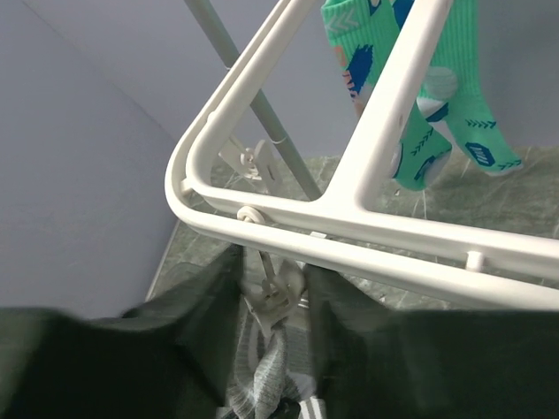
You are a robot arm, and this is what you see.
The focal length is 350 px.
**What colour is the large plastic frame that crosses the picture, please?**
The large plastic frame is white.

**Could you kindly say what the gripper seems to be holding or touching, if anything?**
A small hanging clip

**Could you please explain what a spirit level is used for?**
A spirit level is used to check whether a surface is perfectly horizontal or vertical.

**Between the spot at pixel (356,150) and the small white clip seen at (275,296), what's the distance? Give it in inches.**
2.7 inches

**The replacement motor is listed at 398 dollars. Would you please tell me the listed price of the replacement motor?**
398 dollars

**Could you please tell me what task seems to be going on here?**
Handling socks on a drying rack

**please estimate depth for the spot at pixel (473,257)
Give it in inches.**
3.8 inches

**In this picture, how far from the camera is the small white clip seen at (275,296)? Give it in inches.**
5.7 inches

